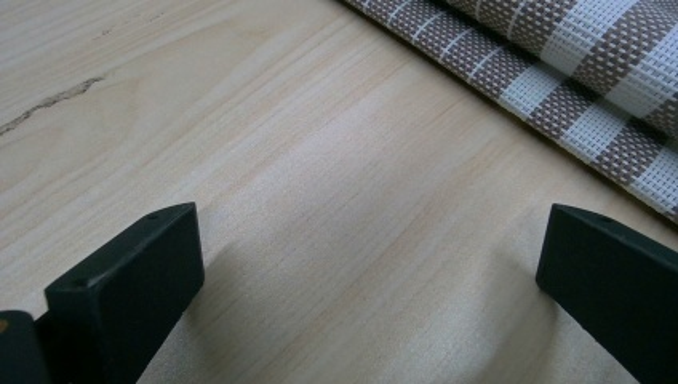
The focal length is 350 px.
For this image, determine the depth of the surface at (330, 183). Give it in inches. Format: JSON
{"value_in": 4.4}

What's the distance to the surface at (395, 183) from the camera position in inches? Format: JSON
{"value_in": 4.4}

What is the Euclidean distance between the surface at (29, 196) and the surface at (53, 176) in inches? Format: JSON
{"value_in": 0.3}

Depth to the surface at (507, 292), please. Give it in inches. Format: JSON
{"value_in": 3.8}

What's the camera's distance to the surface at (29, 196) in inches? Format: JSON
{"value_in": 4.3}

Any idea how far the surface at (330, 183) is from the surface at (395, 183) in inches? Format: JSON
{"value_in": 0.8}

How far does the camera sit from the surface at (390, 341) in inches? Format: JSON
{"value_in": 3.6}

